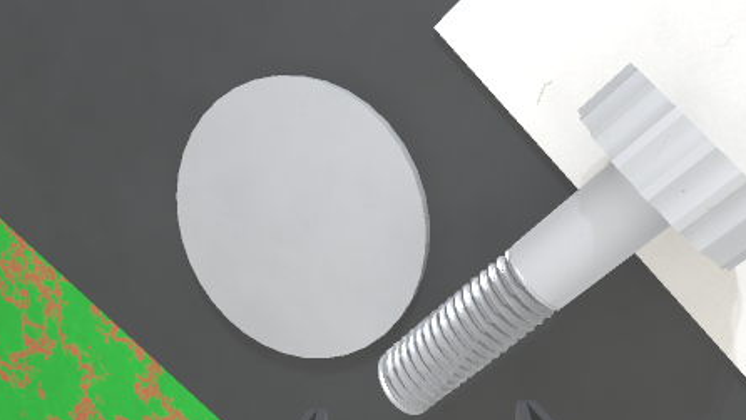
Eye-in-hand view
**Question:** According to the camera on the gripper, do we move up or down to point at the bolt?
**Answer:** Up.

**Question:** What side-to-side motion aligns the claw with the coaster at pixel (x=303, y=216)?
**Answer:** 1.4 inches to the left.

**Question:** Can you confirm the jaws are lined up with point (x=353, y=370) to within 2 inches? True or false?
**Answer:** False.

